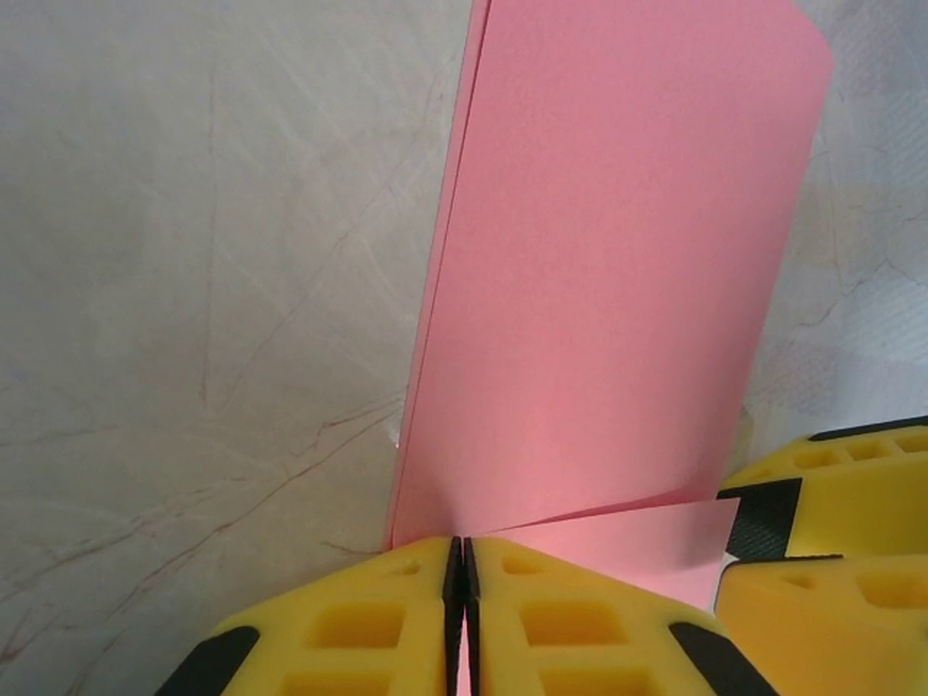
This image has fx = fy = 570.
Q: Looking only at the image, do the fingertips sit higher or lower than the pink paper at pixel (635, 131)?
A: lower
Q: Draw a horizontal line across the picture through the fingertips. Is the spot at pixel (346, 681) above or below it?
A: below
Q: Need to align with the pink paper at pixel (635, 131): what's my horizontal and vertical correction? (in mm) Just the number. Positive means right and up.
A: (31, 63)
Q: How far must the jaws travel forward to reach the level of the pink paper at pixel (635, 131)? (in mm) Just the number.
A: 38
